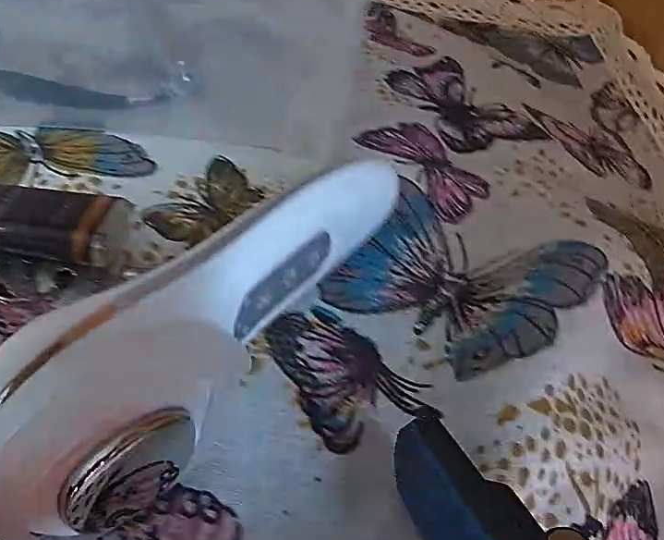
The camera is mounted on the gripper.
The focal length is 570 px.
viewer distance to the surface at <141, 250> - 15.9cm
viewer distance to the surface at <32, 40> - 16.1cm
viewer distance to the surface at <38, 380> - 7.8cm
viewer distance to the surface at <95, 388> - 8.5cm
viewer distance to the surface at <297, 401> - 13.5cm
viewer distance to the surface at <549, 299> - 15.4cm
